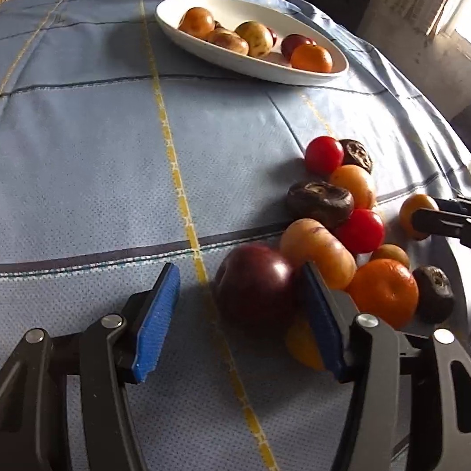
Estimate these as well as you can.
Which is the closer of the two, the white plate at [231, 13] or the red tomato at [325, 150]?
the red tomato
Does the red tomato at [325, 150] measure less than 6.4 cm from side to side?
yes
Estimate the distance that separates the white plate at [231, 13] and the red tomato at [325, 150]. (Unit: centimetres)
about 32.2 cm
